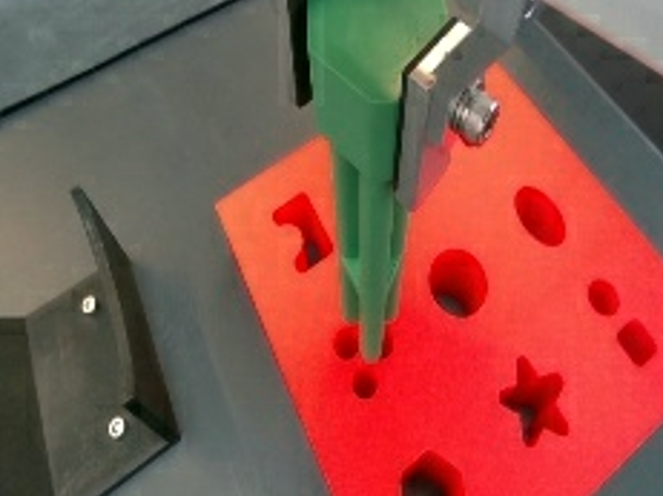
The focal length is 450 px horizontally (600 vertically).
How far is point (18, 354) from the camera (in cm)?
30.2
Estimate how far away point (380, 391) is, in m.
0.249
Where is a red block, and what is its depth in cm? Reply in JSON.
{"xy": [538, 342], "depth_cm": 25.8}
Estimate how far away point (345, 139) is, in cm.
13.3
